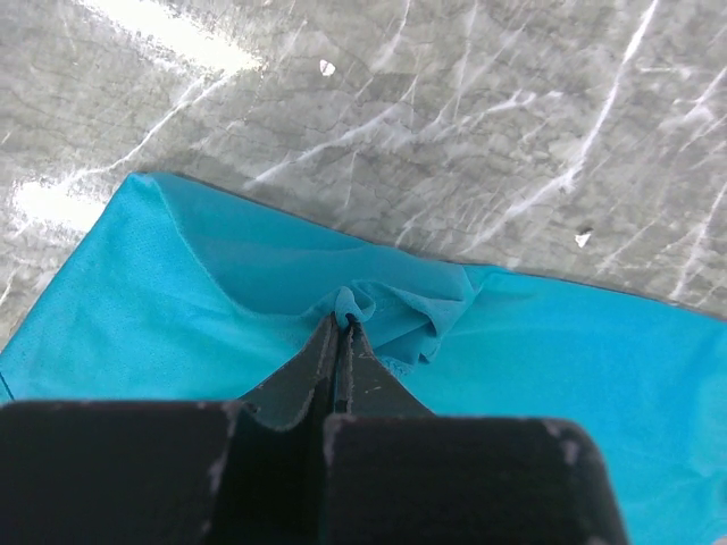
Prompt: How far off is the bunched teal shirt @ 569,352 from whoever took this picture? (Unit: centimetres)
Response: 29.4 cm.

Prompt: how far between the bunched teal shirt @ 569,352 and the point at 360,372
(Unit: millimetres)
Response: 243 mm.

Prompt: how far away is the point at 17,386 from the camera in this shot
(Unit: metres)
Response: 0.214 m.

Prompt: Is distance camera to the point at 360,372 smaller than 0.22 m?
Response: Yes.

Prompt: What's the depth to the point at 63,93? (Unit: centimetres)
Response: 18.1 cm.

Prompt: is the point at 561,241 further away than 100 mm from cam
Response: Yes.

